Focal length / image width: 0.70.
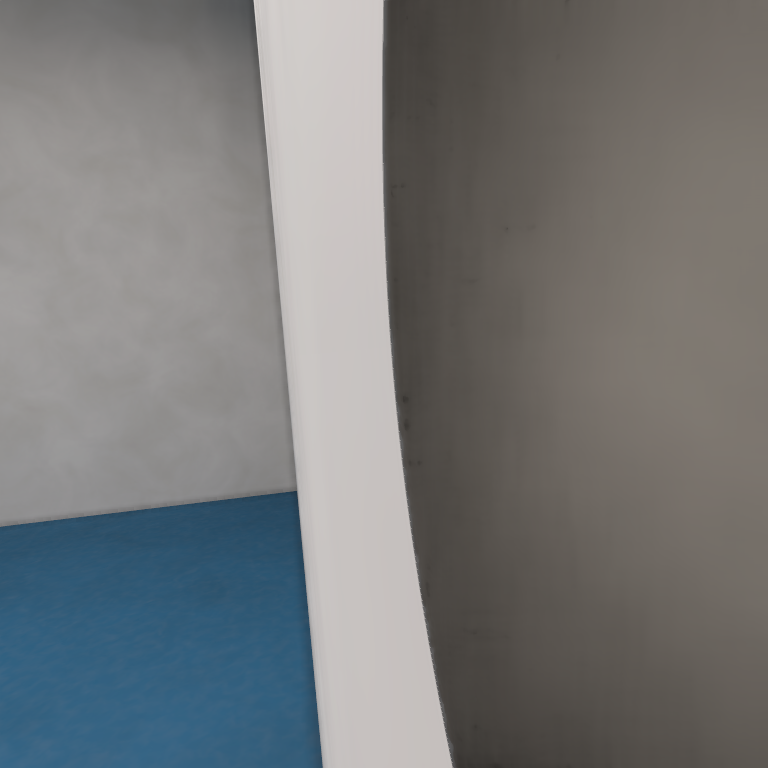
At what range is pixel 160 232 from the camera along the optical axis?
316.0cm

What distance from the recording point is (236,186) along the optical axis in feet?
10.522

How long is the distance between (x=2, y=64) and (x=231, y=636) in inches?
124.55

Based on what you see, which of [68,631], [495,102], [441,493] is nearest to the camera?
[495,102]

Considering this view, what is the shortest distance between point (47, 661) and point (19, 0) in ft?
10.685

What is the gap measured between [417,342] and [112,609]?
2301 mm

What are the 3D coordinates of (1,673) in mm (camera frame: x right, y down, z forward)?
(-1254, 949, 1790)

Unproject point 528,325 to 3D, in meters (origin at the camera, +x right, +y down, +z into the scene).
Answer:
(0.050, -0.020, 0.189)

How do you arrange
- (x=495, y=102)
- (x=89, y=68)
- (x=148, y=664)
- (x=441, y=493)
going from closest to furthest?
(x=495, y=102) → (x=441, y=493) → (x=148, y=664) → (x=89, y=68)

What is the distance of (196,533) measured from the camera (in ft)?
9.454

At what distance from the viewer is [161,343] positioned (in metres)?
3.231

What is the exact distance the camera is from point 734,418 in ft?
0.345

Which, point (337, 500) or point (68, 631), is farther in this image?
point (68, 631)

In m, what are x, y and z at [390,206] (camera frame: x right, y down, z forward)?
(0.005, -0.127, 0.391)

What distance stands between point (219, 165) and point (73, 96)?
2.718 ft

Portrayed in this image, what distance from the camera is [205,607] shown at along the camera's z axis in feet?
6.963

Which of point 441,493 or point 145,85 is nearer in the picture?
point 441,493

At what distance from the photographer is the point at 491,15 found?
19.7cm

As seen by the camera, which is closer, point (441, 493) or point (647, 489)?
point (647, 489)

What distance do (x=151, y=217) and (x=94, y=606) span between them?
208.9 centimetres

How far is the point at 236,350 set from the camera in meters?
3.315

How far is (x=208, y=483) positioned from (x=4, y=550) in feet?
3.495

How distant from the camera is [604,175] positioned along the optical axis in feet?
0.456
